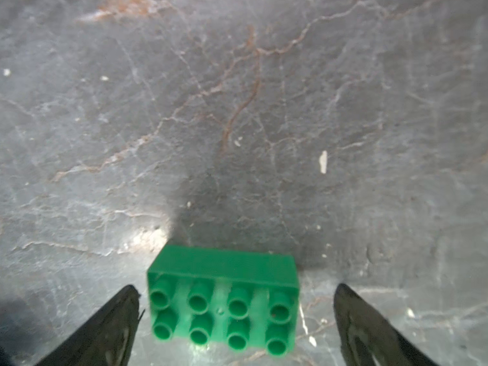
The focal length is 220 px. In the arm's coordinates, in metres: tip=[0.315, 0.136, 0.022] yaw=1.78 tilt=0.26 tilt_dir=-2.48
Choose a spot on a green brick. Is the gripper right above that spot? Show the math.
Green brick: pixel (224, 296)
Spot straight below the gripper: (237, 294)
Gap right in the image ≈ -0.005 m
Gap up in the image ≈ 0.004 m
Image right, in the arm's axes = (cos(yaw), sin(yaw)) = (cos(1.78), sin(1.78)) = (-0.208, 0.978)
Image up, in the arm's axes = (-sin(yaw), cos(yaw)) = (-0.978, -0.208)
Move = gap right × image right + gap up × image up = -0.005 × (-0.208, 0.978) + 0.004 × (-0.978, -0.208) = (-0.003, -0.006) m
Goal = tip + move = (0.315, 0.136) + (-0.003, -0.006) = (0.312, 0.130) m
Distance to move = √((-0.003)² + (-0.006)²) = 0.007 m
Lined up (within 0.02 m)? 0.007 < 0.02, so yes
